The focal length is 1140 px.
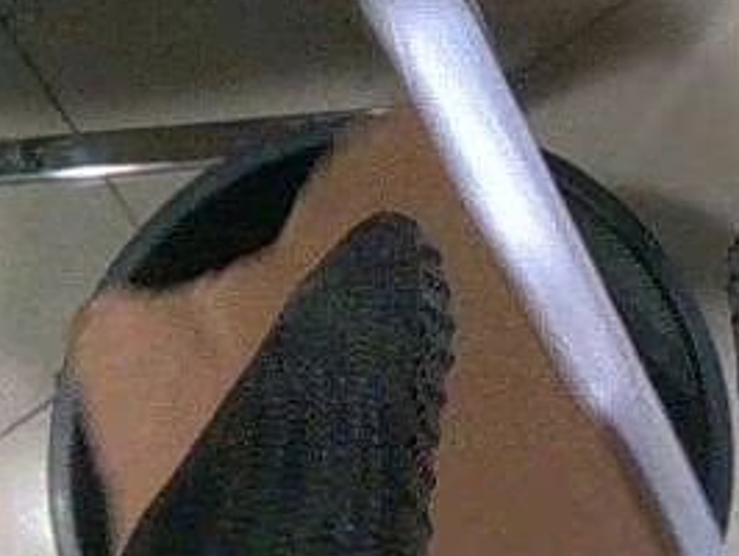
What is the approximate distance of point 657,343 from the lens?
0.48 m

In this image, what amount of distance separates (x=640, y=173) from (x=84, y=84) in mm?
341

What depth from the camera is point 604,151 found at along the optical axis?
67.1 cm

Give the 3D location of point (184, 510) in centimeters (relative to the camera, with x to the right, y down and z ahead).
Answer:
(-1.0, 1.3, 6.6)

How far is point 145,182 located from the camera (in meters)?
0.68

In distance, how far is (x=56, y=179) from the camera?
683 millimetres

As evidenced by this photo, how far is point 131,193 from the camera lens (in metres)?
0.68

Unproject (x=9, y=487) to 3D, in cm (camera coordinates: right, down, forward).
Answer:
(-19.6, 11.4, 66.0)

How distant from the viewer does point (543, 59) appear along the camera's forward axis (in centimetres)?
68.4

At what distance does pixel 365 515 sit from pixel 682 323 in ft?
1.32

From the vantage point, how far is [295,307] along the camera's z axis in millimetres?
83

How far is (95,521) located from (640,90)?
0.40 meters

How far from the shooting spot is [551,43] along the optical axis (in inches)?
27.06

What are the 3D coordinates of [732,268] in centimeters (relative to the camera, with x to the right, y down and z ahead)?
(3.3, -0.1, 10.0)

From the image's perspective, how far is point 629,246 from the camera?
439mm
